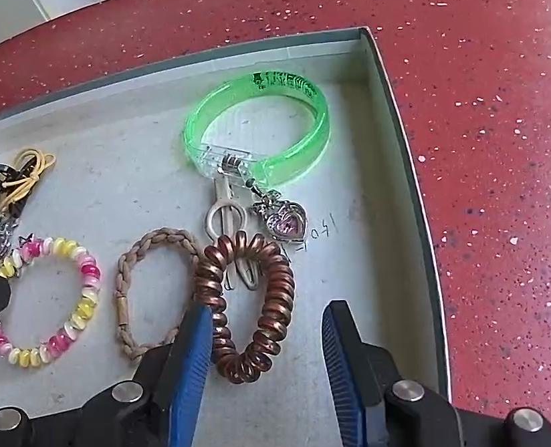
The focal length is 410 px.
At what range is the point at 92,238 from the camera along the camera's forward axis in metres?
0.201

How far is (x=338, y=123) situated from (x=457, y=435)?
168 mm

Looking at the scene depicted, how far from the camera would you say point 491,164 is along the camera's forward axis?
0.592 ft

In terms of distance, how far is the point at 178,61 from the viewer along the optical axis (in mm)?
214

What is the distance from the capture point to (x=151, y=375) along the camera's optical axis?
8.4 centimetres

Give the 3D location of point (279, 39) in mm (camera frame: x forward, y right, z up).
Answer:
(203, 3, 98)

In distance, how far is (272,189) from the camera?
7.33 inches

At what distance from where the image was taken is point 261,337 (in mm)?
140

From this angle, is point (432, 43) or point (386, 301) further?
point (432, 43)

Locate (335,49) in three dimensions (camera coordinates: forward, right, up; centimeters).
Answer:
(20.4, 3.2, 9.2)

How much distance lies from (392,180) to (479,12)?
0.178 m

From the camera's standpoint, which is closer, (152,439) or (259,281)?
(152,439)

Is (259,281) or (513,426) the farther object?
(259,281)

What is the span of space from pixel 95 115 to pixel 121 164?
0.155ft

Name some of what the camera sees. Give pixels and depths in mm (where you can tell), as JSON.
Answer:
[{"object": "heart pendant", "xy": [289, 219], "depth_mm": 175}, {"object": "tray wall", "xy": [415, 222], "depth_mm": 142}, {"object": "green bangle", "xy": [317, 129]}, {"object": "copper spiral bracelet", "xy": [279, 296]}, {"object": "braided brown band", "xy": [122, 287]}]

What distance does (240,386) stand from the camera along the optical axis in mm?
151

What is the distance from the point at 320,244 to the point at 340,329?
7.3 centimetres

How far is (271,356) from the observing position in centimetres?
15.4
